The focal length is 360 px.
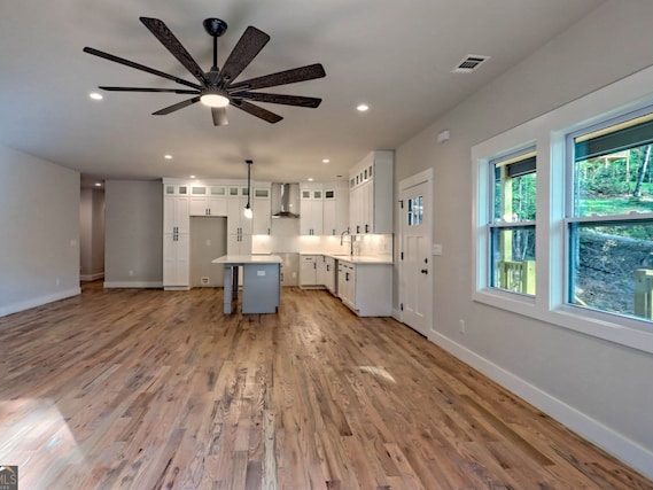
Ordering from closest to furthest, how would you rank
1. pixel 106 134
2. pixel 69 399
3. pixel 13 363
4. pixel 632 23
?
pixel 632 23, pixel 69 399, pixel 13 363, pixel 106 134

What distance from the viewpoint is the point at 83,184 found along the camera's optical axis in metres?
9.27

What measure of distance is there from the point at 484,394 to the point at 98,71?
430 centimetres

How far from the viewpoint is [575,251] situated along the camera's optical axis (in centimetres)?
264

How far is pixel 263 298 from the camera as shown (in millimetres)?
6000

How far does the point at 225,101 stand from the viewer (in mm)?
2693

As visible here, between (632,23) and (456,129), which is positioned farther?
(456,129)

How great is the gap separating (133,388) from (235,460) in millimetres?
1420

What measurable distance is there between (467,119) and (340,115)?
55.4 inches

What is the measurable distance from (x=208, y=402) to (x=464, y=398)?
6.48ft

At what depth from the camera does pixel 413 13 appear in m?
2.40

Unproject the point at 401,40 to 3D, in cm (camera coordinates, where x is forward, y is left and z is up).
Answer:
(273, -55, 153)

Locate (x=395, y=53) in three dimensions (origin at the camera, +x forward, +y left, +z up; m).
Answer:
(2.91, -0.55, 1.53)

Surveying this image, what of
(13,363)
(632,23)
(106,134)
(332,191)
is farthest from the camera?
(332,191)

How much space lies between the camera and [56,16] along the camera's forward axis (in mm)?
2357

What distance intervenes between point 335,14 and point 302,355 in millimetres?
3100

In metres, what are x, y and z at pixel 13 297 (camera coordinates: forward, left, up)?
(5.76, 5.19, -0.87)

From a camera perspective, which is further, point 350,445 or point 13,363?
point 13,363

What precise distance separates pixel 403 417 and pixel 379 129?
358 cm

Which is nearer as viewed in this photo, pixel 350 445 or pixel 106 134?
pixel 350 445

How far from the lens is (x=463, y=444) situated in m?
2.21

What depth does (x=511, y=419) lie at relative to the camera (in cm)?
255

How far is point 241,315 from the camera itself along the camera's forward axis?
5.87 m
